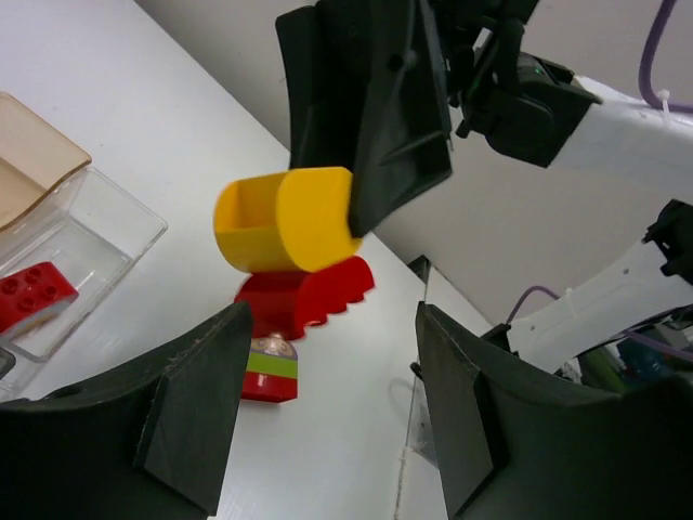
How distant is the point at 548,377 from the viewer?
0.082m

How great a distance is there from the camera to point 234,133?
63.9 centimetres

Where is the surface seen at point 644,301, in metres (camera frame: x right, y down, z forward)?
(0.296, 0.041, 0.423)

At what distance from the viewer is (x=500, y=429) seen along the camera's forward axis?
69 mm

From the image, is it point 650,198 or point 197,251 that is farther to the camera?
point 650,198

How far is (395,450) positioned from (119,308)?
35.6 cm

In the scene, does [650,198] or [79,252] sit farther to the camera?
[650,198]

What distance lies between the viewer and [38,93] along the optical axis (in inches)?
17.22

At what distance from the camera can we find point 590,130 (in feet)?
1.007

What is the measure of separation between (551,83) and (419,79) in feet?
0.426

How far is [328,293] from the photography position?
0.177 meters

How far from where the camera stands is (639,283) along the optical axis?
0.422m

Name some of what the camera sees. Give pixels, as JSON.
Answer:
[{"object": "peach bin", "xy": [35, 140]}, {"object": "clear bin", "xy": [122, 233]}]

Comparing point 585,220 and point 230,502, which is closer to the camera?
point 230,502

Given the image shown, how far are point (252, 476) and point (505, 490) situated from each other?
367 mm

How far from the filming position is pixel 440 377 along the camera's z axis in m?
0.114

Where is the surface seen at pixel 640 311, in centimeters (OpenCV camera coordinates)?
(29.7, 5.2, 43.0)

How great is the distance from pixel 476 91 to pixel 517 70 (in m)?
0.028
